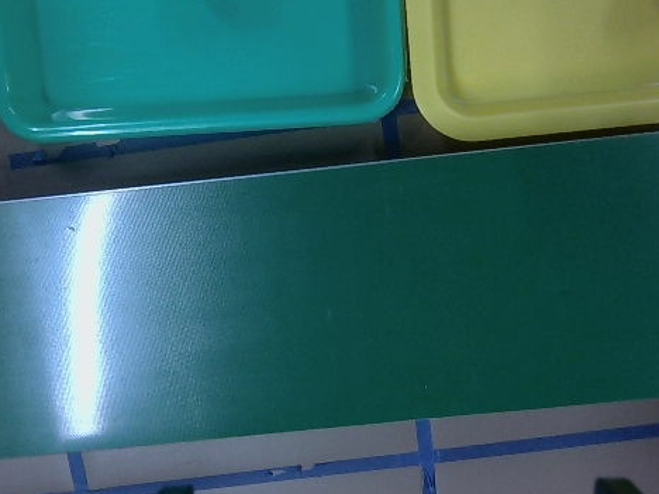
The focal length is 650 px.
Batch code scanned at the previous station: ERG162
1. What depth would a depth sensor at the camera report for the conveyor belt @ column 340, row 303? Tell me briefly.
Roughly 14.5 inches.
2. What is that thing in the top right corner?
A yellow plastic tray
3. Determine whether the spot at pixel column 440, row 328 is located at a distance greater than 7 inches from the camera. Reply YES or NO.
YES
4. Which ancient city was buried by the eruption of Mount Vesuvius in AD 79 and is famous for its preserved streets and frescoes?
Pompeii
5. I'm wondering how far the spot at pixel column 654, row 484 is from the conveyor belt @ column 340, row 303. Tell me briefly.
Straight line: 10.5 inches.
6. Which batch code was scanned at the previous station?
The batch code scanned at the previous station was ERG162.
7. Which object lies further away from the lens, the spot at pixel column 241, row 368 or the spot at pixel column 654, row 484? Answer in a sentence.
I'd go with the spot at pixel column 654, row 484.
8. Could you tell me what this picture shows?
A long, flat, dark green surface like a conveyor belt runs across the picture, with a teal tray and a yellow tray above it and strips of blue tape on the pale surface around it.
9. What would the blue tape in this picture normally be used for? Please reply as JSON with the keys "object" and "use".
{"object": "blue tape", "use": "marking out areas or masking surfaces"}
